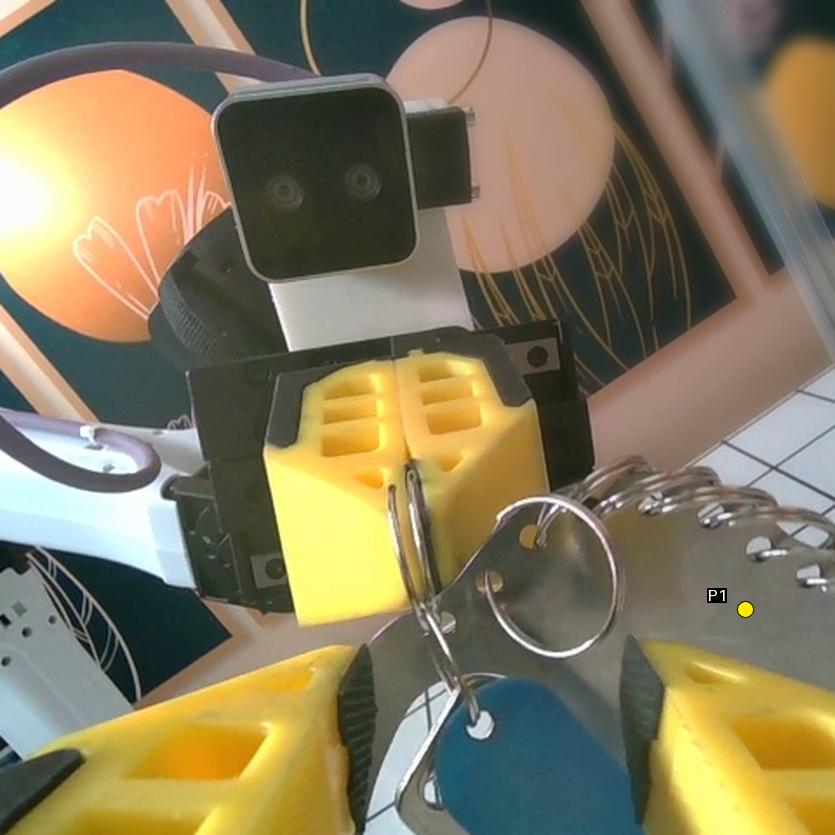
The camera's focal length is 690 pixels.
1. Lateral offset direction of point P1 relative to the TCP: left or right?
right
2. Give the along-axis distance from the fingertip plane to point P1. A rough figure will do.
0.02 metres
